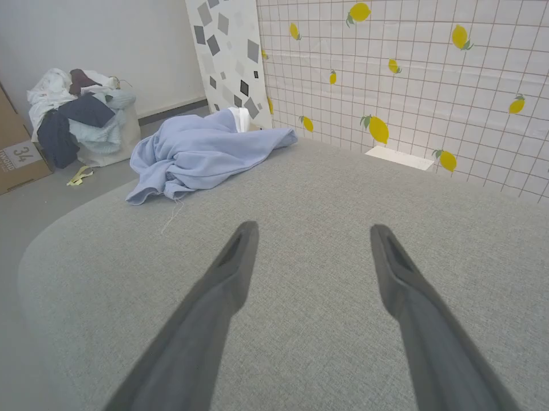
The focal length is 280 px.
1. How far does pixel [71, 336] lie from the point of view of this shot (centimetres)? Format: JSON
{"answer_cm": 29.5}
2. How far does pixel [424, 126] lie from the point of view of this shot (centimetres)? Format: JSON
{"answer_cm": 85.0}
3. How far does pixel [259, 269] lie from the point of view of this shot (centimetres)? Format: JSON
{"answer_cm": 30.2}
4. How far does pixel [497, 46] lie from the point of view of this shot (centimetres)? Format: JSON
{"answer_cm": 62.5}
